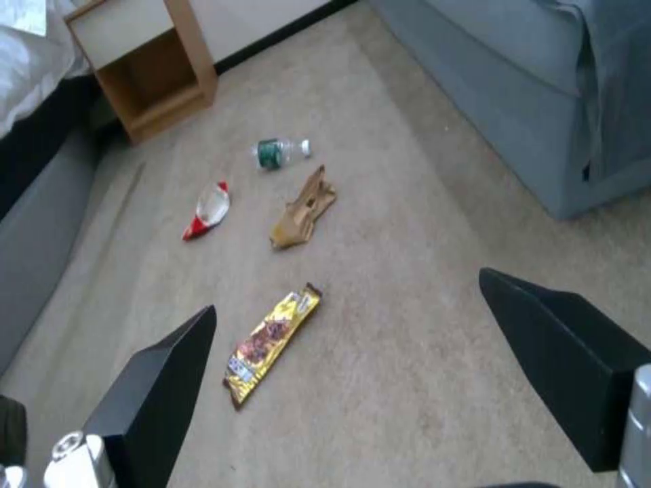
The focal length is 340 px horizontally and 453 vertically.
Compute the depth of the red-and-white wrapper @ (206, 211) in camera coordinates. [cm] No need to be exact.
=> Somewhere near 88 centimeters.
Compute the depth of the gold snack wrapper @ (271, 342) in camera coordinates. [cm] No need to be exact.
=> Somewhere near 58 centimeters.
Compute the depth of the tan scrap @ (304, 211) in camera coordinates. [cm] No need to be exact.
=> Somewhere near 73 centimeters.
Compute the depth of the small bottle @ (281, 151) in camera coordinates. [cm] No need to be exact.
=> Somewhere near 93 centimeters.
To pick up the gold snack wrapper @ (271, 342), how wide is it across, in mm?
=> I'd estimate 67 millimeters.
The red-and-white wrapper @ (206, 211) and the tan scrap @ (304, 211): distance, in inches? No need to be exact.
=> About 12 inches, straight-line.
